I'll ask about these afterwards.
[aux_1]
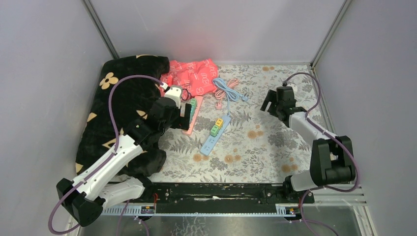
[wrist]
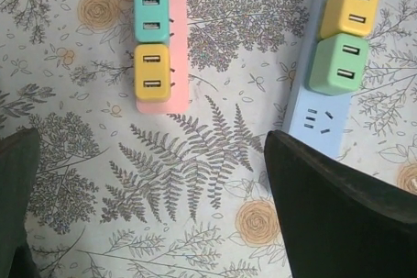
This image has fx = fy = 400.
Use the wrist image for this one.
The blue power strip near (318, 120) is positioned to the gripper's right.
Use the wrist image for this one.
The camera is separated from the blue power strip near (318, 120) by 32.4cm.
